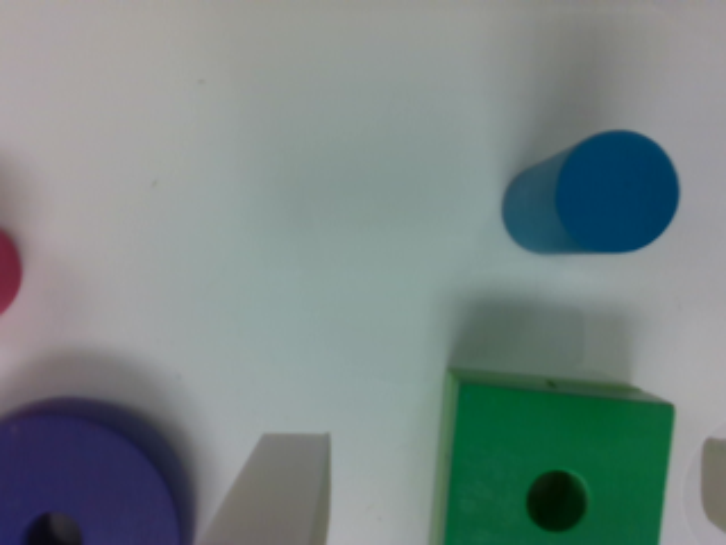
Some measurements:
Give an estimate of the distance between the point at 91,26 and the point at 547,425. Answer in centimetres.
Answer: Just about 18.0 centimetres.
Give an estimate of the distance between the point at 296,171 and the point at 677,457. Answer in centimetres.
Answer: Just about 15.1 centimetres.
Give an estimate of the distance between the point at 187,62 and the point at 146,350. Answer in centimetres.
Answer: Just about 16.4 centimetres.
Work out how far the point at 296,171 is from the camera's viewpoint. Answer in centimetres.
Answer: Estimated at 21.9 centimetres.
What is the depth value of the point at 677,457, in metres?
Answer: Depth: 0.224 metres.
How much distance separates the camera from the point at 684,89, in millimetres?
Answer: Its depth is about 220 millimetres.
